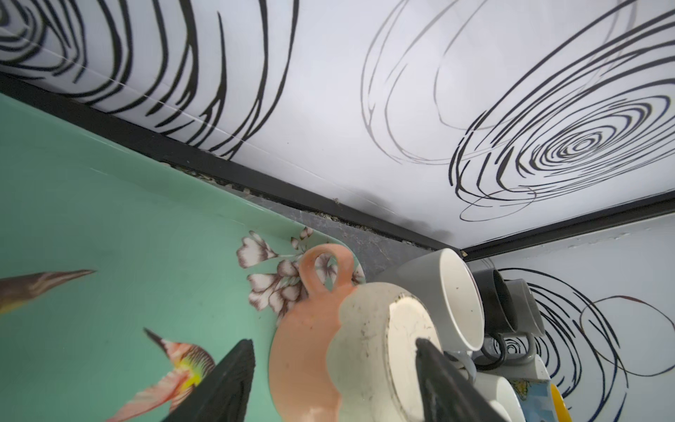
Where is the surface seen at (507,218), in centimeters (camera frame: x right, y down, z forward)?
(34.0, 0.9, 46.5)

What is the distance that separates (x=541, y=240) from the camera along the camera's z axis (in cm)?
52.4

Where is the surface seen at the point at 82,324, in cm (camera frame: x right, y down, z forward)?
(-12.3, 5.0, 11.4)

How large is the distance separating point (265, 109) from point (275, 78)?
0.093ft

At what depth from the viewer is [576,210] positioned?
459mm

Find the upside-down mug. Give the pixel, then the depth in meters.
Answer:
[328, 350], 0.130 meters

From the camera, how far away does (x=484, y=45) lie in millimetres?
171

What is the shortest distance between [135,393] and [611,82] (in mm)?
407

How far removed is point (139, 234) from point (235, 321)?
7.9cm

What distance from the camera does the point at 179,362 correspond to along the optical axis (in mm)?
135

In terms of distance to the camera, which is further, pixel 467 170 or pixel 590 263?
pixel 590 263

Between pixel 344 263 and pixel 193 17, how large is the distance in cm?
17.5

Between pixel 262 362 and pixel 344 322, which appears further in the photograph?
pixel 262 362

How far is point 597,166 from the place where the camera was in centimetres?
32.7

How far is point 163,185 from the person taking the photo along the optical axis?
0.155 m

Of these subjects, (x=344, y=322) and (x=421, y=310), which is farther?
(x=421, y=310)

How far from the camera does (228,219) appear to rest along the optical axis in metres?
0.184

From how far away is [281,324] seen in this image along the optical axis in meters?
0.181
